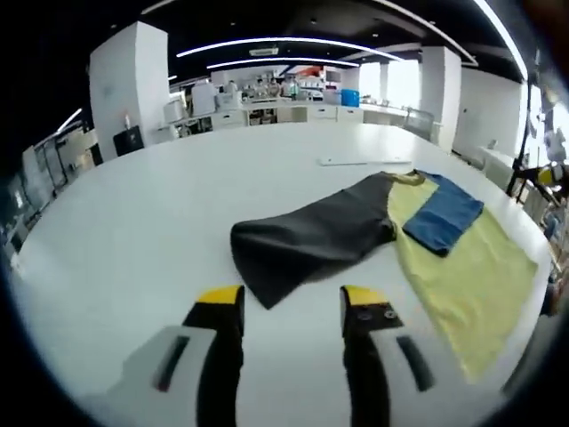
<question>Need depth of point (x=181, y=222) from the camera.</question>
<answer>0.28 metres</answer>
<question>How far away does point (x=253, y=119) sit from the point where this was shot?</question>
<answer>4.36 metres</answer>
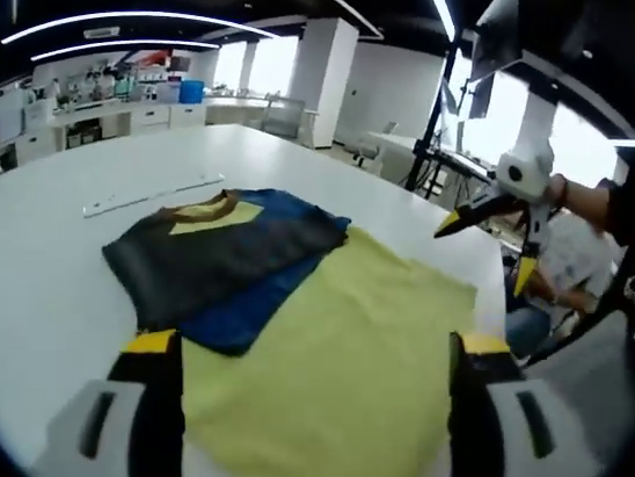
<question>Need depth of point (x=226, y=319) from the camera.</question>
<answer>0.21 metres</answer>
<question>How far away does point (x=213, y=157) sit from the point where this was shot?</question>
<answer>0.58 metres</answer>
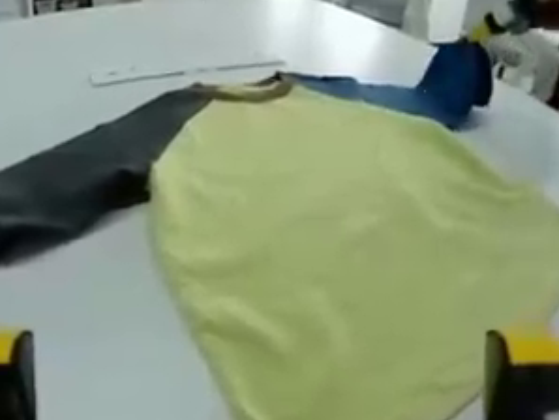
<question>Need depth of point (x=362, y=12) from the camera.</question>
<answer>2.72 metres</answer>
<question>How far away does point (x=265, y=276) sit from the point where this was shot?</question>
<answer>0.25 metres</answer>
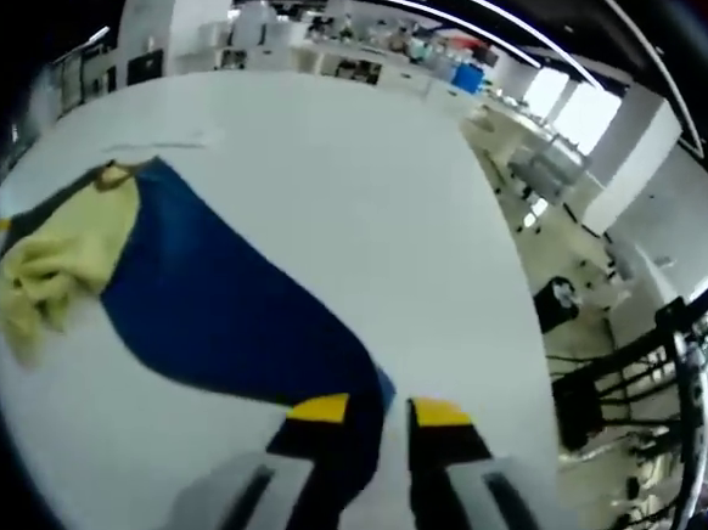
<question>Need depth of point (x=232, y=445) from the camera.</question>
<answer>0.12 metres</answer>
<question>How far away does point (x=263, y=141) sit from the point where this was shot?</question>
<answer>0.32 metres</answer>
